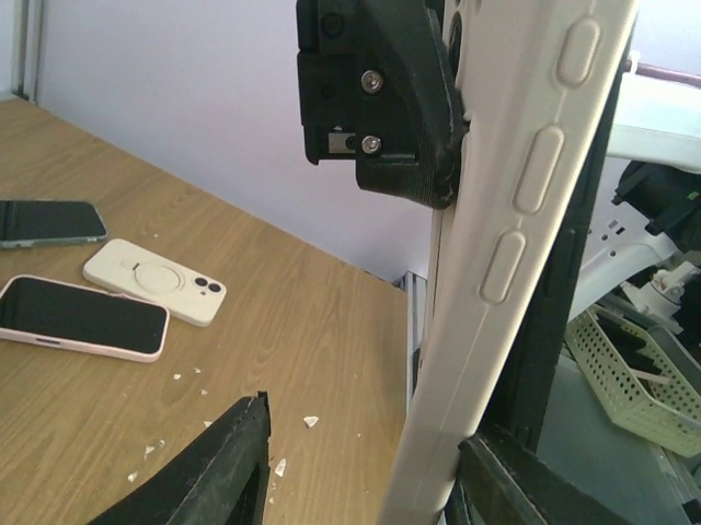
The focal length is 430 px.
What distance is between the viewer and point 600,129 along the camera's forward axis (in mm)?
61

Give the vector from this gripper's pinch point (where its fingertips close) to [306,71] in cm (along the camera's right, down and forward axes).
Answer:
(-1.6, -10.6, 6.2)

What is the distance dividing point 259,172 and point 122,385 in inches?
17.62

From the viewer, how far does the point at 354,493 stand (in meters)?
0.432

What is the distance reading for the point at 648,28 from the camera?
573 mm

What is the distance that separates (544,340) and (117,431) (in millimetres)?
398

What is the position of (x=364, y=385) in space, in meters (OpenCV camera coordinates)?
(0.020, 0.152, 0.552)

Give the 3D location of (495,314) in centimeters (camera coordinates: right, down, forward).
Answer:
(2.2, 0.7, 6.4)

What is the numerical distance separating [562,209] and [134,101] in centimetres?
79.9

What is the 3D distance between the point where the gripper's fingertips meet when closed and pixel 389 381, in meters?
0.501

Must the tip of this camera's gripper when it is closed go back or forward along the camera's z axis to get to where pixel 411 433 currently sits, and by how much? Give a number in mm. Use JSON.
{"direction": "back", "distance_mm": 17}

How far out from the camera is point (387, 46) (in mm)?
118

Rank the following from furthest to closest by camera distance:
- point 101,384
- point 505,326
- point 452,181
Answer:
point 101,384 > point 452,181 > point 505,326

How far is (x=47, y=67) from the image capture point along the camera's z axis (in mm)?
689

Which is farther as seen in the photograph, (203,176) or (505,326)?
(203,176)

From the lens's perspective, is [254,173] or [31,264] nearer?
[31,264]

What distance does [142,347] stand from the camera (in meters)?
0.427

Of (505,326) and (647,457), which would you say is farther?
(647,457)

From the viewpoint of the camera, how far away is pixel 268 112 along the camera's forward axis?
2.268 ft

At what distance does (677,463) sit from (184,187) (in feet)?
3.243

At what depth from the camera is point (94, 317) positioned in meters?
0.425

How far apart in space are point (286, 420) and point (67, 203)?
0.377 meters

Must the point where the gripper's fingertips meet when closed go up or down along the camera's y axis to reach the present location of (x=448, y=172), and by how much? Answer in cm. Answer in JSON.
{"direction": "up", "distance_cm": 5.4}

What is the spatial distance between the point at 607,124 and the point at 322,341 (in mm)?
533

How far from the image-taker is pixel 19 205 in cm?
48.8

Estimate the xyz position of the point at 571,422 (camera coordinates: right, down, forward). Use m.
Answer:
(0.371, 0.260, 0.710)

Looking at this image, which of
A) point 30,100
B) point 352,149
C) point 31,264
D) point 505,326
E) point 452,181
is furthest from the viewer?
point 30,100
